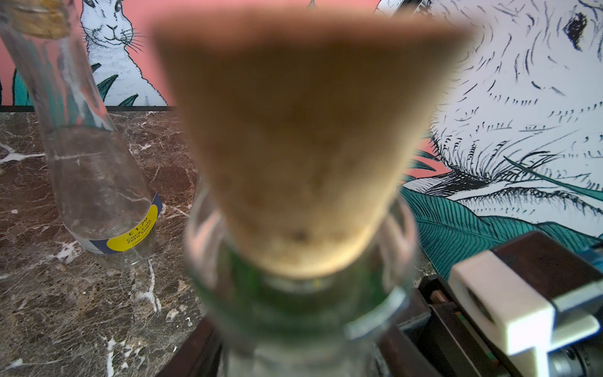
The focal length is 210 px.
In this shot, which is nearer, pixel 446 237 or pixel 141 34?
pixel 141 34

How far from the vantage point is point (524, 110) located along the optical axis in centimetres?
46.5

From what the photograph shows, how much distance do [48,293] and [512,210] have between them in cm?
86.7

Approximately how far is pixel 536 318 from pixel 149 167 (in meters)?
0.484

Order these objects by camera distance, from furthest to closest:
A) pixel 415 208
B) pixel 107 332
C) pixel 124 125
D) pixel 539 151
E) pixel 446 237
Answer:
pixel 415 208
pixel 446 237
pixel 539 151
pixel 124 125
pixel 107 332

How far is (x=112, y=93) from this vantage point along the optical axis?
422mm

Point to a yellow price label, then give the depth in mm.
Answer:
(133,233), 226 mm

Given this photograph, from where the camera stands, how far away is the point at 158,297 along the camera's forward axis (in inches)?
12.00

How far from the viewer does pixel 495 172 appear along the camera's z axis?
520 mm

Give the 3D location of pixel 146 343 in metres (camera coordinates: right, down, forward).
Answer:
(-0.196, 0.197, 0.277)

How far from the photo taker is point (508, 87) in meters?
0.478

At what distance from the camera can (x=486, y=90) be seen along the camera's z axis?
50.6 cm

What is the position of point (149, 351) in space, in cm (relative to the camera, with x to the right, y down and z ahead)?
(-19.1, 20.5, 27.4)

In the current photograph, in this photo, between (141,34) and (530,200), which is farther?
(530,200)

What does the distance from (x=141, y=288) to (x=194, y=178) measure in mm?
192

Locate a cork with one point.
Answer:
(300, 146)

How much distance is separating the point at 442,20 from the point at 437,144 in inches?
11.51

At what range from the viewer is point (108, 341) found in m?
0.263

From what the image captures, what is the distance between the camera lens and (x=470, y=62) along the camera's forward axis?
52.0 centimetres
